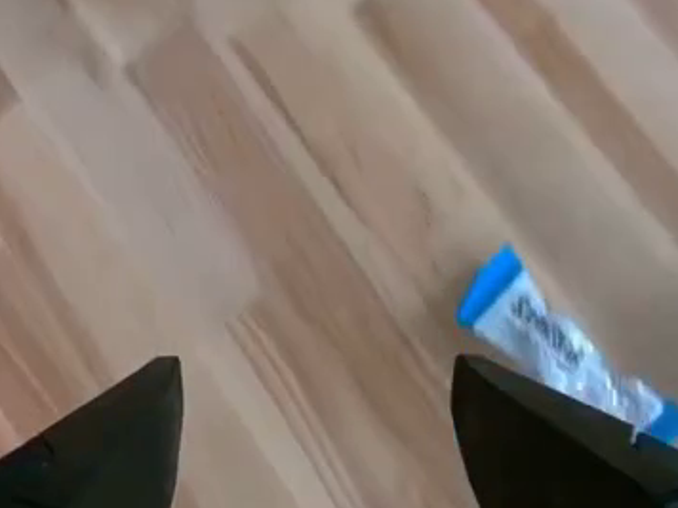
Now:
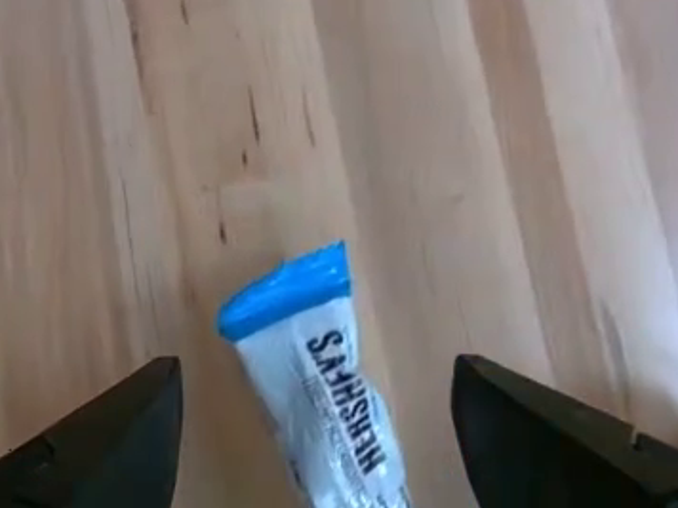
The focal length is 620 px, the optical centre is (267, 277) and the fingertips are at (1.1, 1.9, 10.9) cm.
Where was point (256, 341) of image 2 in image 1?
[483, 321]
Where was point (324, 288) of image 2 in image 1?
[508, 273]
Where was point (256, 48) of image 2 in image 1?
[403, 154]
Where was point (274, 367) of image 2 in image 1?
[499, 331]
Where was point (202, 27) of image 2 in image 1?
[367, 157]
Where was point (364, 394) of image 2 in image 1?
[557, 324]
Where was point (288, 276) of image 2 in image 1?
[485, 276]
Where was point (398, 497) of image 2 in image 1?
[602, 369]
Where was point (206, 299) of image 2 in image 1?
[444, 310]
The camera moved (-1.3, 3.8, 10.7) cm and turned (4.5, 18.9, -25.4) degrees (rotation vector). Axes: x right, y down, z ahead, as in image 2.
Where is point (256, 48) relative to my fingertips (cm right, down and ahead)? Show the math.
Same point in image 1: (403, 154)
Lens distortion: small
Without the rotation = (403, 154) rotated by (-4.5, -18.9, 25.4) degrees = (230, 229)
Parallax in y = 229 - 48 = 181 px
Pixels from centre = 229 - 277 = -48 px
Depth = (focal length × move down - pixels from centre × move ahead) / parallax = (620 × 3.8 - (-48) × 10.7) / 181 = (2356 - (-513.6)) / 181 = 2869.6 / 181 = 15.9 cm
Right of the camera = (x - centre x) × depth / focal length = (256 - 267) × 15.9 / 620 = -0.3 cm
Down from the camera = (y - centre y) × depth / focal length = (48 - 277) × 15.9 / 620 = -5.9 cm
From the fingertips = (right, down, depth) - fingertips = (-0.3, -5.9, 15.9) - (1.1, 1.9, 10.9) = (-1.4, -7.8, 5.0) cm
Between the fingers? no
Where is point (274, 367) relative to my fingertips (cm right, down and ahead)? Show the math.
Same point in image 1: (499, 331)
Lens distortion: too large to triangulate
Depth by eye ≈ 12.7 cm
Right of the camera = (x - centre x) × depth / focal length = (274 - 267) × 12.7 / 620 = 0.1 cm
Down from the camera = (y - centre y) × depth / focal length = (367 - 277) × 12.7 / 620 = 1.8 cm
From the fingertips = (right, down, depth) - fingertips = (0.1, 1.8, 12.7) - (1.1, 1.9, 10.9) = (-1.0, -0.1, 1.8) cm
Between the fingers? no
